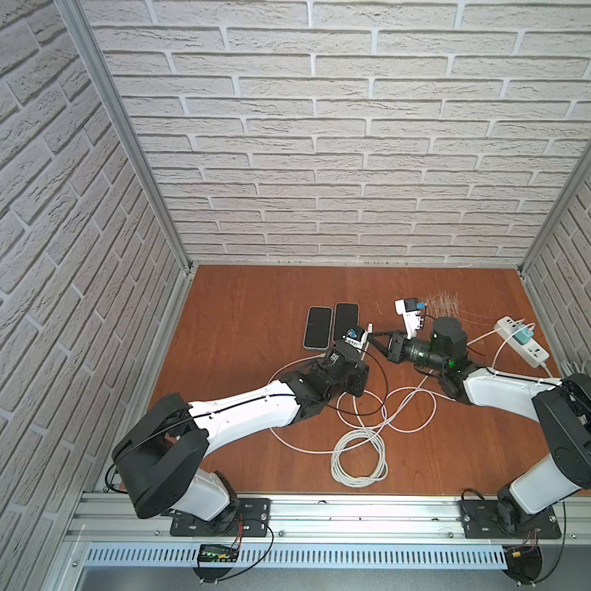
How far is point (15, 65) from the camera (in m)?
0.591
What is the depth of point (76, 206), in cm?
74.2
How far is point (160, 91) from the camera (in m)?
0.839
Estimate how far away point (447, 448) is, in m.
0.854
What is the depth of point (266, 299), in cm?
113.9
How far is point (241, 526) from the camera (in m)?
0.741
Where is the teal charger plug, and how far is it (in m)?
(523, 336), 0.975 m
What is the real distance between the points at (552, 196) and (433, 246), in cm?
37.0
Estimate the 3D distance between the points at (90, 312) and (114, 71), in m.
0.548
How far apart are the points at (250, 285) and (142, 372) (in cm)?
40.3
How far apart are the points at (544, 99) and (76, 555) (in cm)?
143.2
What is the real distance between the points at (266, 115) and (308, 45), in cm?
18.7
